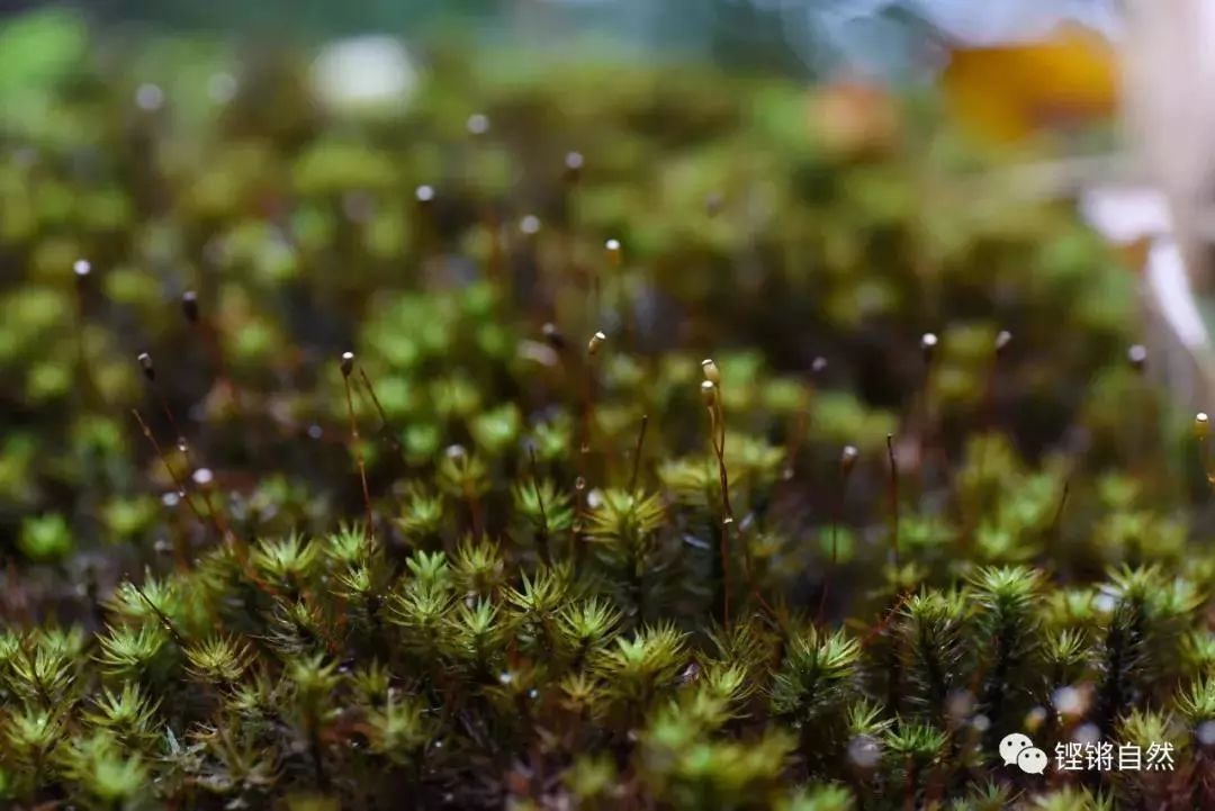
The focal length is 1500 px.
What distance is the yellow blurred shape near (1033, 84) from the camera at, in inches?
12.5 in.
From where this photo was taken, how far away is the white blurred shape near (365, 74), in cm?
33.1 cm.
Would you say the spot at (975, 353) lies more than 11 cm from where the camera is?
Yes.
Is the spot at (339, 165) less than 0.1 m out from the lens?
No.
